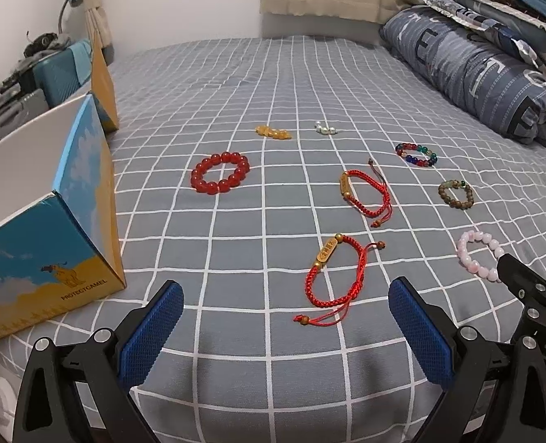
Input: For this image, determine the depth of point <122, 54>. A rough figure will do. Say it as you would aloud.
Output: ninety-seven centimetres
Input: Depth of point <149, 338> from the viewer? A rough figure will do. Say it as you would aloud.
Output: eight centimetres
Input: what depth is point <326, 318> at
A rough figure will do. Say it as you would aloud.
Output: seventeen centimetres
